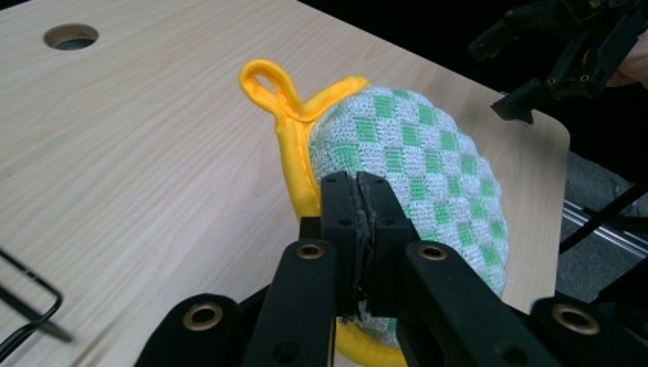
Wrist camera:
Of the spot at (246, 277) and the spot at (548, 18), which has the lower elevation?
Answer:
The spot at (246, 277) is lower.
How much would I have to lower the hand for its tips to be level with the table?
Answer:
The drop is 14 cm.
